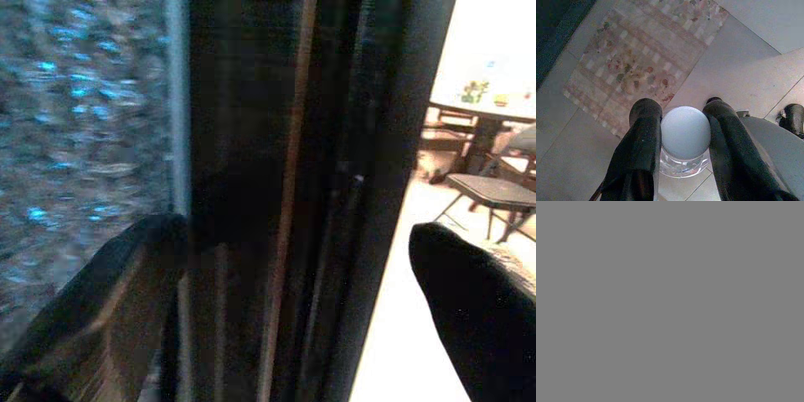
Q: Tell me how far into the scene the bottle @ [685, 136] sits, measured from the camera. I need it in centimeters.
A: The bottle @ [685, 136] is at a depth of 8.5 cm.
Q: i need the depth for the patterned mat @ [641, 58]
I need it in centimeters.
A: The patterned mat @ [641, 58] has a depth from the camera of 67.4 cm.
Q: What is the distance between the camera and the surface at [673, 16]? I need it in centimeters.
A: The picture puts the surface at [673, 16] at a depth of 64.0 cm.
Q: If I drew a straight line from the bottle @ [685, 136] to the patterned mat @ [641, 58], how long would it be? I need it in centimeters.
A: The bottle @ [685, 136] and the patterned mat @ [641, 58] are 62.9 cm apart.
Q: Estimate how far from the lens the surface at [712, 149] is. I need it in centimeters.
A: The distance between the lens and the surface at [712, 149] is 8.4 cm.
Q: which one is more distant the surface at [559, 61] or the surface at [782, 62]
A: Between the surface at [782, 62] and the surface at [559, 61], the one that lies farther from the camera is the surface at [559, 61].
